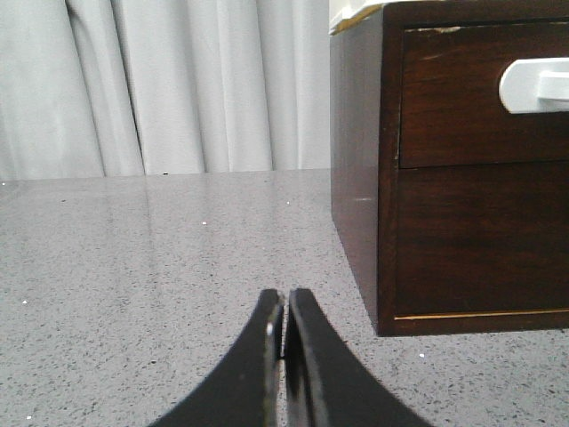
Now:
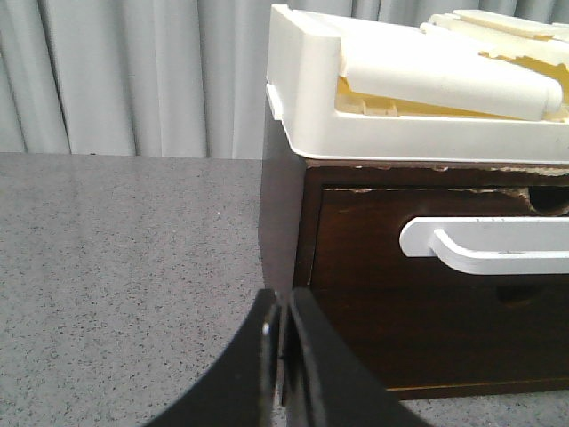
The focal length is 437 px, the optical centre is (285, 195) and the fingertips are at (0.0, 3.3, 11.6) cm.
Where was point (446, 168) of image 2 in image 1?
out of view
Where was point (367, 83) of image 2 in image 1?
out of view
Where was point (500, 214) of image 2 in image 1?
out of view
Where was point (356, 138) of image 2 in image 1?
out of view
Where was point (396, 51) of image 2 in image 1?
out of view
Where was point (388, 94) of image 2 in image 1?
out of view
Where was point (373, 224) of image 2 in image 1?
[466, 74]
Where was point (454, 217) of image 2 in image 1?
[562, 57]
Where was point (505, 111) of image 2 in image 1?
out of view
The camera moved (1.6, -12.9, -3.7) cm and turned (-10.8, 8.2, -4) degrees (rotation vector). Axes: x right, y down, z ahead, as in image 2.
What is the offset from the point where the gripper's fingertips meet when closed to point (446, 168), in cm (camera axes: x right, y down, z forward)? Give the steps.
In image 1: out of view, so can't triangulate
Estimated depth ≈ 27.3 cm
Right of the camera = (x - centre x) * depth / focal length = (446 - 285) * 27.3 / 437 = 10.1 cm
Down from the camera = (y - centre y) * depth / focal length = (168 - 195) * 27.3 / 437 = -1.7 cm
From the fingertips = (right, down, depth) - fingertips = (10.1, -1.7, 27.3) - (0.0, 3.3, 11.6) = (10.1, -5.0, 15.7) cm
Would the fingertips close on that exact spot? no
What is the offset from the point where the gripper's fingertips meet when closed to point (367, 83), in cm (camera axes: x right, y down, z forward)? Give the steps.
In image 1: out of view, so can't triangulate
Estimated depth ≈ 25.3 cm
Right of the camera = (x - centre x) * depth / focal length = (367 - 285) * 25.3 / 437 = 4.7 cm
Down from the camera = (y - centre y) * depth / focal length = (83 - 195) * 25.3 / 437 = -6.5 cm
From the fingertips = (right, down, depth) - fingertips = (4.7, -6.5, 25.3) - (0.0, 3.3, 11.6) = (4.7, -9.8, 13.7) cm
Would the fingertips close on that exact spot? no
